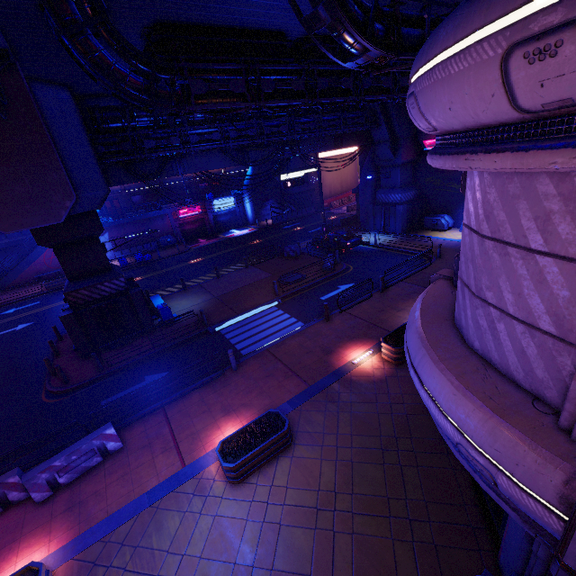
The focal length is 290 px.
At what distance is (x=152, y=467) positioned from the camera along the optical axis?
917cm

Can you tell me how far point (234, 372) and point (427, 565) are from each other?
887 cm

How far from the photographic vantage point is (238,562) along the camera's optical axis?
21.7 ft

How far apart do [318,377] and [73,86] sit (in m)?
17.0

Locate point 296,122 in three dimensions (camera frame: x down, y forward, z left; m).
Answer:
(-11.61, 20.25, -0.60)

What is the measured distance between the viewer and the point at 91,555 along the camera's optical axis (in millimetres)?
7207

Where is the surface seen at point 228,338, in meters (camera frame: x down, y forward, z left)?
(2.79, 15.80, 3.28)

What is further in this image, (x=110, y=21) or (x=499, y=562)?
(x=110, y=21)

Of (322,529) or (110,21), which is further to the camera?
(110,21)

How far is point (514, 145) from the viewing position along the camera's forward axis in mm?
2859

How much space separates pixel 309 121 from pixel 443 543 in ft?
74.9

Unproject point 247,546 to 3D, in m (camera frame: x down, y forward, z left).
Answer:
(6.17, 6.87, 0.98)

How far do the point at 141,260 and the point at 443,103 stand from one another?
3578cm

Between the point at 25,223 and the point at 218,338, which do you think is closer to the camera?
the point at 25,223

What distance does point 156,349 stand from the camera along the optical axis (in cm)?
1559

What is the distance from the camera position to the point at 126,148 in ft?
49.2

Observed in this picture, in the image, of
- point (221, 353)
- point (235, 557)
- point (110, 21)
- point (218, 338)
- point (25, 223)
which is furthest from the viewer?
point (218, 338)

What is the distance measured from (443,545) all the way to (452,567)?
1.21 feet

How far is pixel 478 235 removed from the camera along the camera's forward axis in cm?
443

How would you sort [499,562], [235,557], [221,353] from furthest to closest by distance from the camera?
[221,353]
[235,557]
[499,562]

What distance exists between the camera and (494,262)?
13.7 ft

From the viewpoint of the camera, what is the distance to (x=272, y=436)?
8602mm

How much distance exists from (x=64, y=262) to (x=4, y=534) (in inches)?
457
